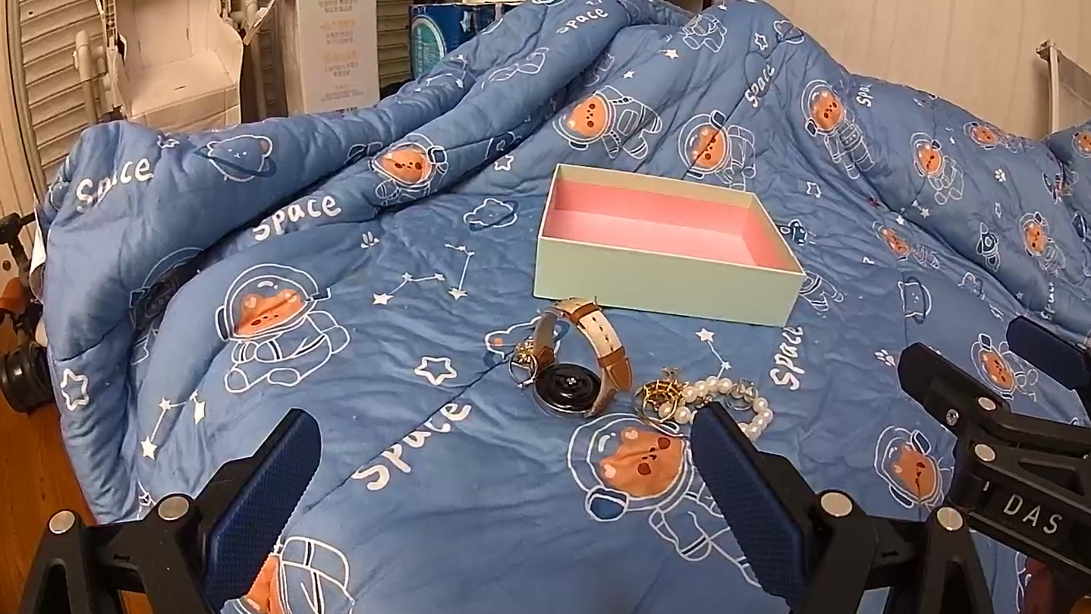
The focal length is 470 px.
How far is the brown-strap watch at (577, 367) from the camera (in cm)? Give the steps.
Real span ≈ 6.3 cm
Edges: (545, 310), (602, 410)
Span in the image = √((602 − 545)² + (410 − 310)²) = 115 px
Depth = focal length × real span ÷ span in the image = 470 × 6.3 ÷ 115 = 25.7 cm
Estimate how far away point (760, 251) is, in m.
0.377
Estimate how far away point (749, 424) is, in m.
0.230
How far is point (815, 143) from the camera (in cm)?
48.3
